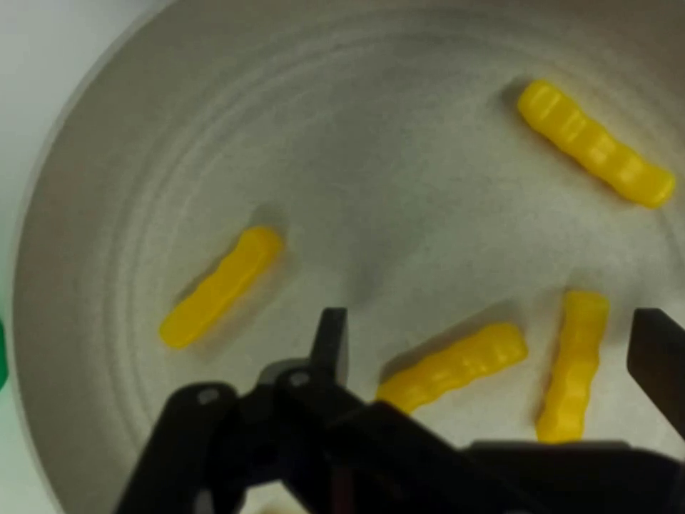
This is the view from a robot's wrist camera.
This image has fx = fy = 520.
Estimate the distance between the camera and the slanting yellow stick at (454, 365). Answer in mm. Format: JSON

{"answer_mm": 172}

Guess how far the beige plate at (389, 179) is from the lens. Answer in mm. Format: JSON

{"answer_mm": 172}

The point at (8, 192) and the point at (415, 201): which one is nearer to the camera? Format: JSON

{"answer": "point at (415, 201)"}

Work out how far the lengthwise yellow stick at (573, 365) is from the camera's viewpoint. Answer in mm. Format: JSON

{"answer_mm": 165}

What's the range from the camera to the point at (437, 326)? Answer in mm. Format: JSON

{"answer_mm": 179}

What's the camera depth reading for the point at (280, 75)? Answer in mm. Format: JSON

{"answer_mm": 169}

